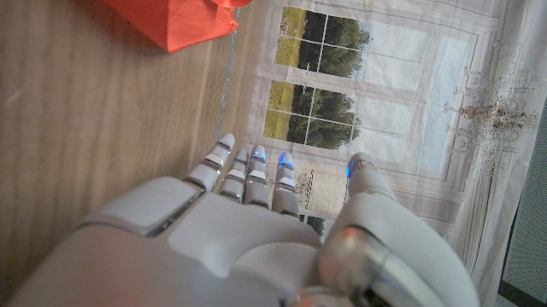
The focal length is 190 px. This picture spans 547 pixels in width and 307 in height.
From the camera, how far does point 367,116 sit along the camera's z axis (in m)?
0.549

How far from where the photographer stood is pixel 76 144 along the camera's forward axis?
86 mm

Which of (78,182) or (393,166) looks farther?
(393,166)

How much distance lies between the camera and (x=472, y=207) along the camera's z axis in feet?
1.859

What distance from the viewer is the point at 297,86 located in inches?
21.41

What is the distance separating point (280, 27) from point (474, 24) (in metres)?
0.545

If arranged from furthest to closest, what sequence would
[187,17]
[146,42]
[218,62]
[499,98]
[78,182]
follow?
[499,98]
[218,62]
[187,17]
[146,42]
[78,182]

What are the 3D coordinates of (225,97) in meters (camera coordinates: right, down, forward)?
(-0.080, -0.091, 0.296)

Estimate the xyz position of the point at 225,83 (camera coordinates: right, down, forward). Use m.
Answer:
(-0.077, -0.107, 0.283)

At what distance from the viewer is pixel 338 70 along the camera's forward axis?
0.541m

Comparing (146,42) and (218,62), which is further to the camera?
(218,62)

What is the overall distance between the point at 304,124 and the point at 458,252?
593 millimetres

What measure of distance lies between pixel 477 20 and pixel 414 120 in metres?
0.306

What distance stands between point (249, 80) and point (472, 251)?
797 millimetres

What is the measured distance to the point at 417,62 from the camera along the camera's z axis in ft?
1.766

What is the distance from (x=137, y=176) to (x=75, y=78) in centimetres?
6.5

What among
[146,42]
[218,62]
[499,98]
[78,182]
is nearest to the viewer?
[78,182]

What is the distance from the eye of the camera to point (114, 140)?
10.5 centimetres

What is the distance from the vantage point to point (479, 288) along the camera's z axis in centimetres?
58.2

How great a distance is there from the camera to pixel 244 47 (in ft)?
1.156

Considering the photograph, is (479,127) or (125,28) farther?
(479,127)

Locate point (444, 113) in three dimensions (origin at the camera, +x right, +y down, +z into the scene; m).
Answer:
(0.489, -0.125, 0.552)

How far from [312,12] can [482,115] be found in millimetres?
554
